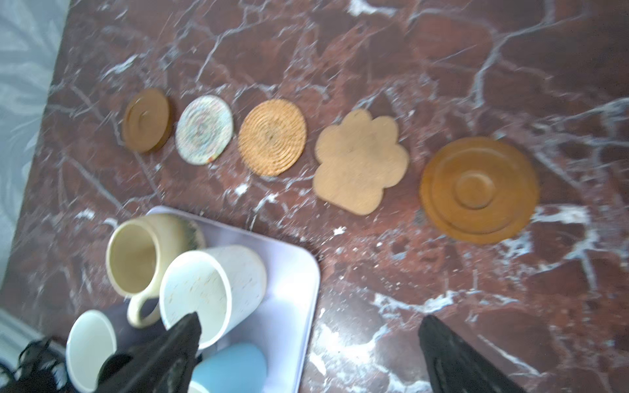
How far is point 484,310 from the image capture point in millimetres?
237

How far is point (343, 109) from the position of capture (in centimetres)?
30.3

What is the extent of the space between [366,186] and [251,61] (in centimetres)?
26.1

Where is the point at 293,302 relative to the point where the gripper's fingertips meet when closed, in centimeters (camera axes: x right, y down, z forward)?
(-1.6, 7.9, 19.9)

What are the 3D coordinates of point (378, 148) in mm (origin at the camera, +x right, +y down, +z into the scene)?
(91, -58, 278)

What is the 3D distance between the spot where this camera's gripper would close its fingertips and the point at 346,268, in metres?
0.198

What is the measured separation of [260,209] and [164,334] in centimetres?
24.7

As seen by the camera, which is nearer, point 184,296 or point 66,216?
point 184,296

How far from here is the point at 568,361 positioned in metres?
0.214

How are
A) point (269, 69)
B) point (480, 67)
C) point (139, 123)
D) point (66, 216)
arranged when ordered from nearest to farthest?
point (480, 67) → point (269, 69) → point (139, 123) → point (66, 216)

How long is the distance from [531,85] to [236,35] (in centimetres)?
40.7

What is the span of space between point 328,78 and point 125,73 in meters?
0.412

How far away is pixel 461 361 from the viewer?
6.9cm

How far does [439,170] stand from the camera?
0.254 m

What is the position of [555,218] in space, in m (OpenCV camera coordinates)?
(0.257, 0.019, 0.228)

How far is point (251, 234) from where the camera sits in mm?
308

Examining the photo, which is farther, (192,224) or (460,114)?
(192,224)

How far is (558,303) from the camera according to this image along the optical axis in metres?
0.220

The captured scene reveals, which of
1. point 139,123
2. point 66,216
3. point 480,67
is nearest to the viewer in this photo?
point 480,67

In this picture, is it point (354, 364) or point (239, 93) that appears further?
point (239, 93)

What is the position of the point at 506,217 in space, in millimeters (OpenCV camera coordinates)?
(210, 20, 232)

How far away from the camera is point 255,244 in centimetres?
31.7

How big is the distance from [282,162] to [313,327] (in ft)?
0.689

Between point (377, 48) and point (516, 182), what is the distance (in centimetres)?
22.1

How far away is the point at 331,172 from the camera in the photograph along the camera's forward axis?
0.293 metres

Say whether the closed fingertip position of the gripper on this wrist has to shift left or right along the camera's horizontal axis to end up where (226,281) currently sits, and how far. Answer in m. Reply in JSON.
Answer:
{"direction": "left", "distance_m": 0.077}

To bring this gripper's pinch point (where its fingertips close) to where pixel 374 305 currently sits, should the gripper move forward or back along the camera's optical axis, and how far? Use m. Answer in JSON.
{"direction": "forward", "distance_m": 0.174}
